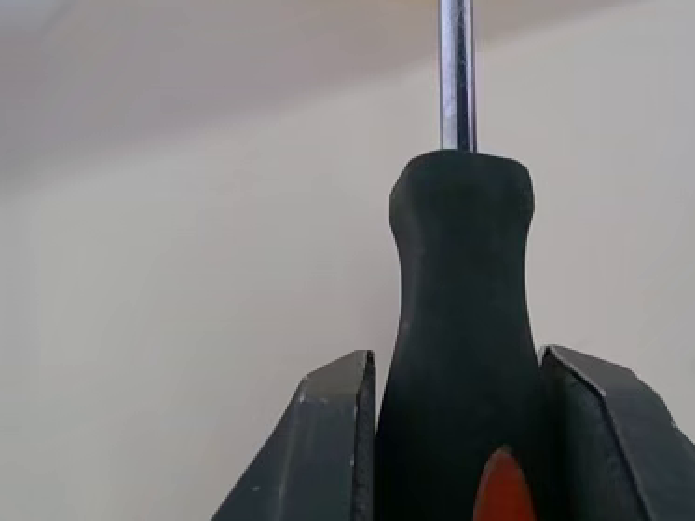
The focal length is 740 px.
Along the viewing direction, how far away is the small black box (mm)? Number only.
Small black box not visible
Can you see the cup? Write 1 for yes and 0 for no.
0
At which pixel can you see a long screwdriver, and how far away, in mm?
(459, 449), 75 mm
